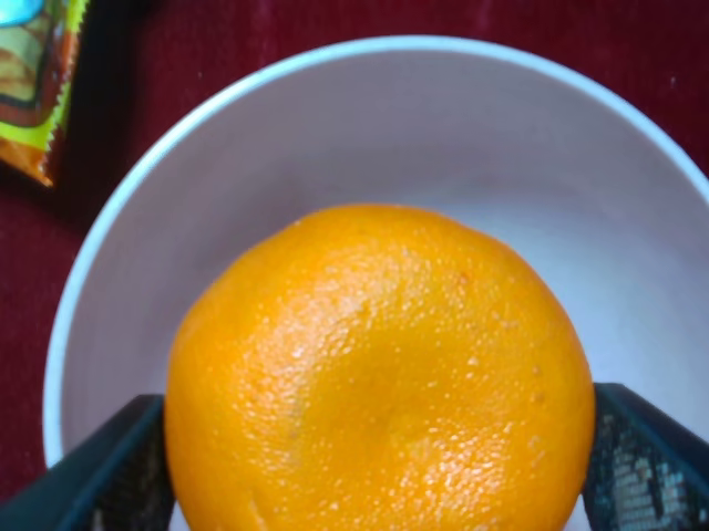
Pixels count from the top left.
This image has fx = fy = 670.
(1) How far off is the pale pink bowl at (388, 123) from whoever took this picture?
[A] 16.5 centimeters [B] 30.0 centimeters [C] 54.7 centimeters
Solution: A
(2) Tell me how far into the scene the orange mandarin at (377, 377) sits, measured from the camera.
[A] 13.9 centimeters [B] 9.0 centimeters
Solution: B
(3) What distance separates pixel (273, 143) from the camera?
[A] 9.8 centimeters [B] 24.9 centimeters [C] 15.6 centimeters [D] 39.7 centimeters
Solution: C
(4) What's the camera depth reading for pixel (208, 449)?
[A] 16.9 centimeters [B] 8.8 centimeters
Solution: B
